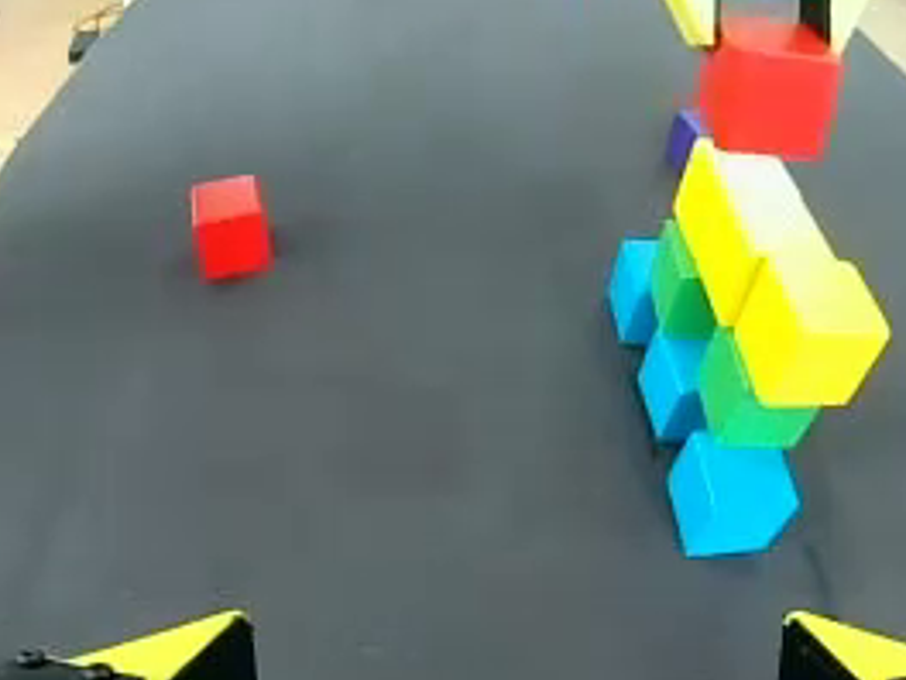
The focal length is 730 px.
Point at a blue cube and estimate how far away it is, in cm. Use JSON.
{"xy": [732, 496], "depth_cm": 21.3}
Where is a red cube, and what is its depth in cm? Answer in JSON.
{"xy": [228, 204], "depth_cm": 27.4}
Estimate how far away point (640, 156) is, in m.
0.388
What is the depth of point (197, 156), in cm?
34.5
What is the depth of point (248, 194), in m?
0.279
